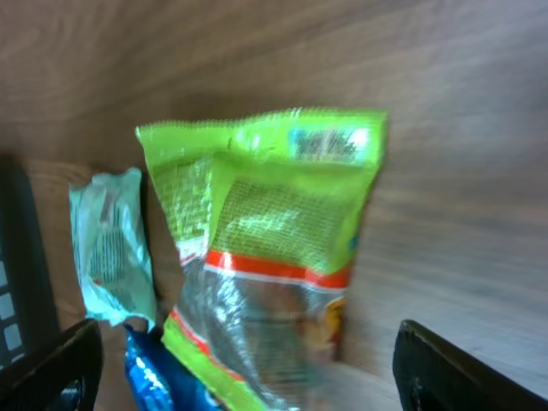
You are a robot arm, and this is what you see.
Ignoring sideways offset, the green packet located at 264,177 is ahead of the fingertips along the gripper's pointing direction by 10 centimetres.
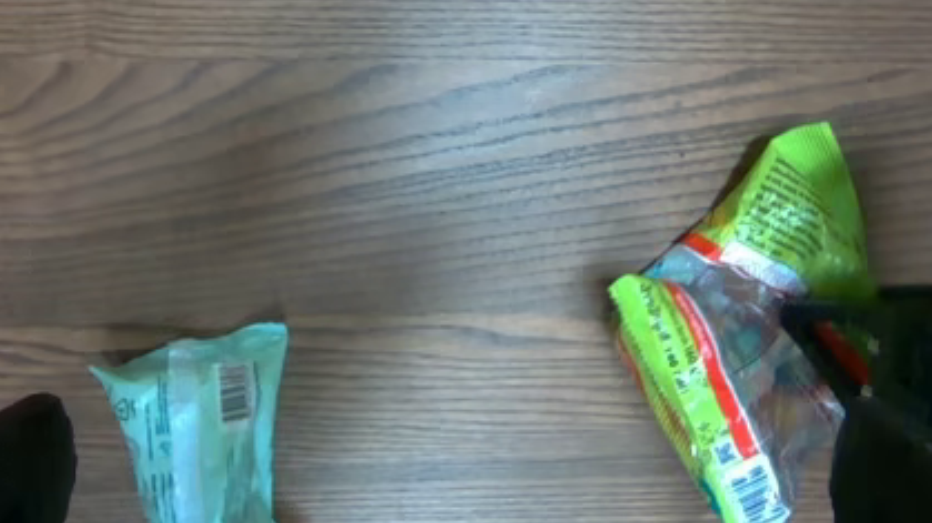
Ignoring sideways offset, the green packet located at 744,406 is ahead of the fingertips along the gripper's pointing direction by 17 centimetres.
